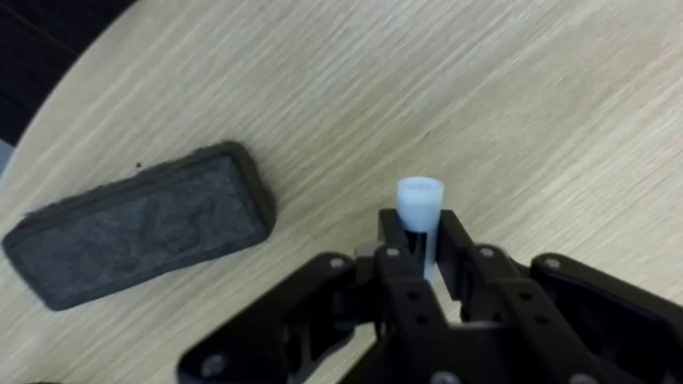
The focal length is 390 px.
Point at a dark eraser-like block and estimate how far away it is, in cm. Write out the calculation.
Position in the image: (139, 226)
Edges: (14, 269), (264, 184)
Size in the image = √((264 - 14)² + (269 - 184)²) = 264 px
Physical size ≈ 12.7 cm
Distance from the camera = focal length × physical size / size in the image = 390 × 12.7 / 264 = 18.8 cm
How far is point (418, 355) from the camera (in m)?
0.075
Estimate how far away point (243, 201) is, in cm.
18.2
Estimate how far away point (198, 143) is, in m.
0.200
